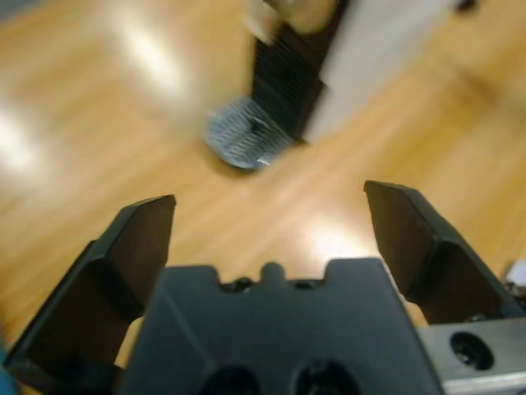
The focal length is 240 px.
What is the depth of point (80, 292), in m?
0.066
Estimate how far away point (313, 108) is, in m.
0.244
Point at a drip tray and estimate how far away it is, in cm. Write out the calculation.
Pixel: (243, 136)
Edge pixels: (218, 112), (270, 162)
Size in pixels = √((270 − 218)² + (162 − 112)²) = 72 px
True size ≈ 8.9 cm
Distance from the camera = focal length × true size ÷ size in pixels = 240 × 8.9 ÷ 72 = 29.7 cm
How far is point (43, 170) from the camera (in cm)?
27.4
